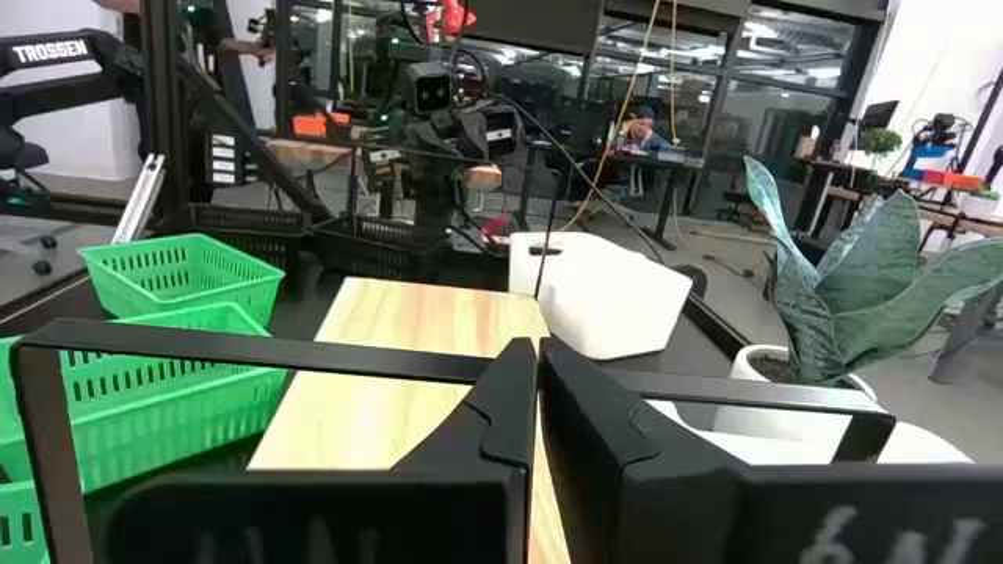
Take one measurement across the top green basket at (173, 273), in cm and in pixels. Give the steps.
True span ≈ 16.1 cm
Edge pixels: (90, 271), (279, 282)
Span in the image = sqrt((279 - 90)^2 + (282 - 271)^2) = 189 px
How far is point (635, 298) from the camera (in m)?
0.520
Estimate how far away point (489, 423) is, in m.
0.070
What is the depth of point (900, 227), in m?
0.306
